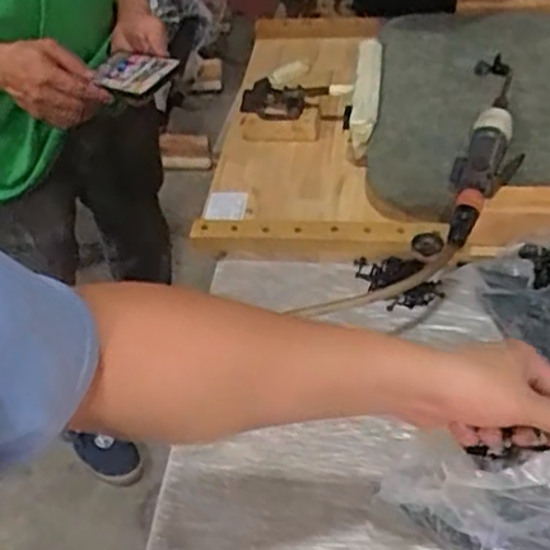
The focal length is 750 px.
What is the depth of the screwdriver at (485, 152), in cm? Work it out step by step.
Opposite edges: (501, 56), (454, 250)
Physical size across the view: about 23.4 cm
Size in the image = sqrt((501 - 454)^2 + (250 - 56)^2) = 200 px
Depth = focal length * physical size / size in the image = 750 * 23.4 / 200 = 87.8 cm
